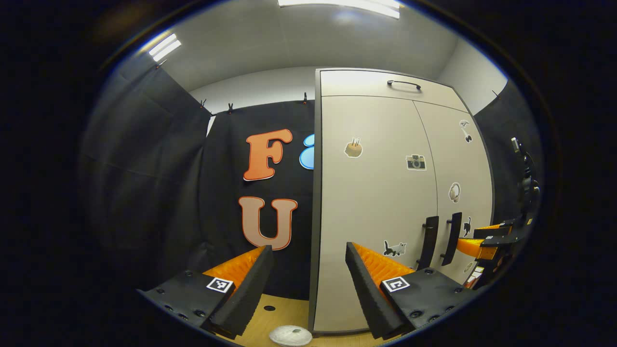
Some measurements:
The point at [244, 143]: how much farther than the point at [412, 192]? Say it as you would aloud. fifty-eight centimetres
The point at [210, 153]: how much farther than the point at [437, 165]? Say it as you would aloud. fifty-one centimetres
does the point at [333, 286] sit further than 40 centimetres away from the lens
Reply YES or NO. NO
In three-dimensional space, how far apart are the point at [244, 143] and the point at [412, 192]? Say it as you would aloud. eighty-seven centimetres
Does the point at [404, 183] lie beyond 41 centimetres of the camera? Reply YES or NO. NO
